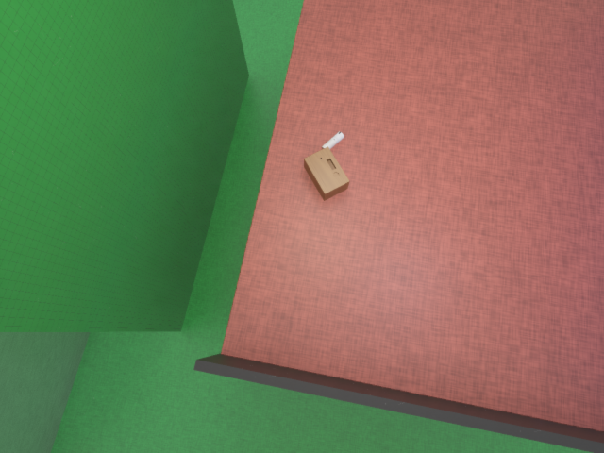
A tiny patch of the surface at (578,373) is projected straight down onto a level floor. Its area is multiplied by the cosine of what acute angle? 0°
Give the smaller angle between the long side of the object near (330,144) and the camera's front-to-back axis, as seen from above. 48°
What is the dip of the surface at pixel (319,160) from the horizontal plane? 0°
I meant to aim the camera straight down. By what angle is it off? 16°
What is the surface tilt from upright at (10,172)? 0°
